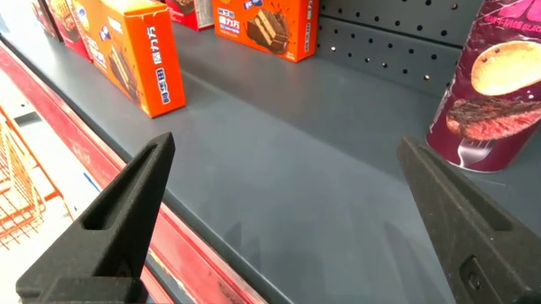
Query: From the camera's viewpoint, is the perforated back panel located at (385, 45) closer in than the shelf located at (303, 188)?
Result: nope
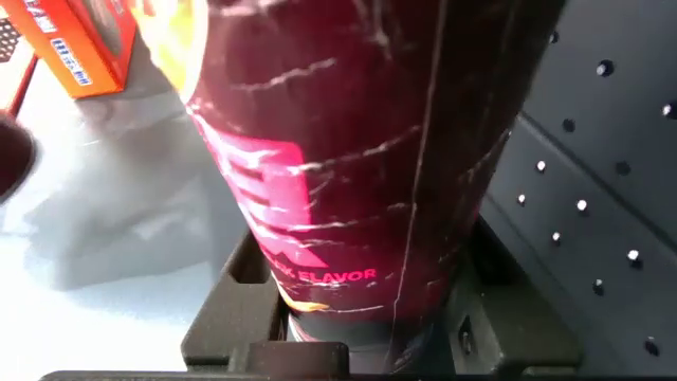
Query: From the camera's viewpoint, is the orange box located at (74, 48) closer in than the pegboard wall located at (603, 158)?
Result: nope
